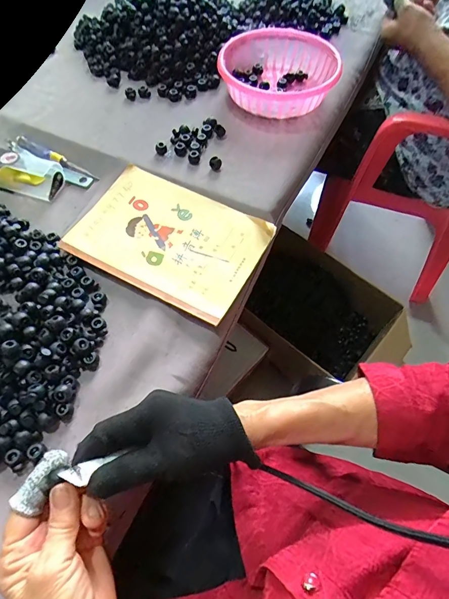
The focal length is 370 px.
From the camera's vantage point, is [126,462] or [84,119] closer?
[126,462]

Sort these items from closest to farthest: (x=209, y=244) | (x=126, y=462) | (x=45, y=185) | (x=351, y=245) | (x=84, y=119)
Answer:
(x=126, y=462) → (x=209, y=244) → (x=45, y=185) → (x=84, y=119) → (x=351, y=245)

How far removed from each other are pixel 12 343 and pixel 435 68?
783 millimetres

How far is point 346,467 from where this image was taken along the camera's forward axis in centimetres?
40.3

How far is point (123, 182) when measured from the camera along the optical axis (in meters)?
0.466

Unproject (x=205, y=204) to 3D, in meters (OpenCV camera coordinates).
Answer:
(-0.024, -0.116, 0.452)

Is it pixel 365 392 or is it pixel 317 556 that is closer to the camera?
pixel 317 556

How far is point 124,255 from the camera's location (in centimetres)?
42.0

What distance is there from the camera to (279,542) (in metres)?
0.328

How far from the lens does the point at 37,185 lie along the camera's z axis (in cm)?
48.4

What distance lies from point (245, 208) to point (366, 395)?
250 mm

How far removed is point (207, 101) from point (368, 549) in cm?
56.5

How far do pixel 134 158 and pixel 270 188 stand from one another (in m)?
0.188

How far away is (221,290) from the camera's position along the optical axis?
1.293 feet

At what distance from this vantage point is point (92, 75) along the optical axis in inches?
23.37

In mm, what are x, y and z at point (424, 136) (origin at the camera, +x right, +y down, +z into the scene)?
(336, -272, 621)

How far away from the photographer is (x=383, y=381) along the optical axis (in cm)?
32.2

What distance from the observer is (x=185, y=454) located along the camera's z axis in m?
0.265

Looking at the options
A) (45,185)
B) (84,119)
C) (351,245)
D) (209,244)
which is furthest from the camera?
(351,245)

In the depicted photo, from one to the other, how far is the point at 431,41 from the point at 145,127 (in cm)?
46.5

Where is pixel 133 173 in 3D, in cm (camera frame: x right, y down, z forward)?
(-11.6, -16.1, 47.3)

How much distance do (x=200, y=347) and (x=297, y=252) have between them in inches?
20.63

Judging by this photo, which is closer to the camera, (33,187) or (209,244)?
(209,244)
